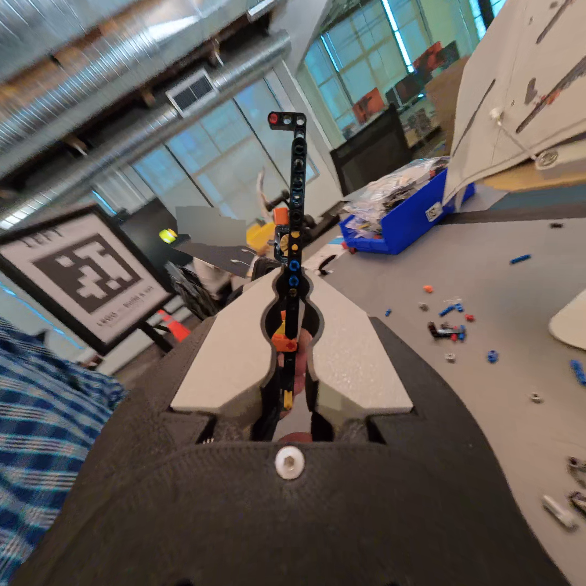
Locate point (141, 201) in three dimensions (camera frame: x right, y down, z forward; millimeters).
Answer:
(-2655, -1607, 4308)

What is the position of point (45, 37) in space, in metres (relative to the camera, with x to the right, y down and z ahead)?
(-1.860, -1.918, 1.844)

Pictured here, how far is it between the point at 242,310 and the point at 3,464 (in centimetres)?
20.5

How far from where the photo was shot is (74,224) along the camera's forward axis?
0.585m

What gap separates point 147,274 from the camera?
68.6 cm

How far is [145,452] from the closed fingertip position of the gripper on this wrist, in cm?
11.5

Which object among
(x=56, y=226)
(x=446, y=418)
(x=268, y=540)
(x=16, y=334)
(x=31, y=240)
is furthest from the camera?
(x=56, y=226)

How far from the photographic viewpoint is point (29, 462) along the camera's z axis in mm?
166

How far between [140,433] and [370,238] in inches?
27.86

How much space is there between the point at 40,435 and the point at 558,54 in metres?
0.482

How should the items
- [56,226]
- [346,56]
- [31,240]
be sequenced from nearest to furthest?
[31,240]
[56,226]
[346,56]

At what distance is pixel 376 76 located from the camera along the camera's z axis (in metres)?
4.672

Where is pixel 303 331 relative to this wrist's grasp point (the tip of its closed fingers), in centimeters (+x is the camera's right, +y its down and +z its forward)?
(0.9, 4.9, 6.3)

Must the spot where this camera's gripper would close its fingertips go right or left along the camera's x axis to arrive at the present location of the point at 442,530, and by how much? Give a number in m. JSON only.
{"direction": "right", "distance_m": 0.025}

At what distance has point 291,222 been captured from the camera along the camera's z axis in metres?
0.128

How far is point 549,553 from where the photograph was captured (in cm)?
15.9

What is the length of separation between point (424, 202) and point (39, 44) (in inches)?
120.73

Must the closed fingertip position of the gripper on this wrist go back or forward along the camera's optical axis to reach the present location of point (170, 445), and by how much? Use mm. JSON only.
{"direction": "back", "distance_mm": 97}

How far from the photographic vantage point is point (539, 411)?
0.217 metres

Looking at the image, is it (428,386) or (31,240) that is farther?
(31,240)

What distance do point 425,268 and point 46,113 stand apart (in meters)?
3.632

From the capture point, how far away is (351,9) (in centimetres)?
442.6

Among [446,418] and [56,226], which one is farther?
[56,226]

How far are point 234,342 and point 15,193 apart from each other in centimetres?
548.8

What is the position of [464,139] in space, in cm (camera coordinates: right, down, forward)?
(21.8, -19.6, 31.2)

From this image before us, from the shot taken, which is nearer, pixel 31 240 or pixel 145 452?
pixel 145 452

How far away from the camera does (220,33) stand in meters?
3.352
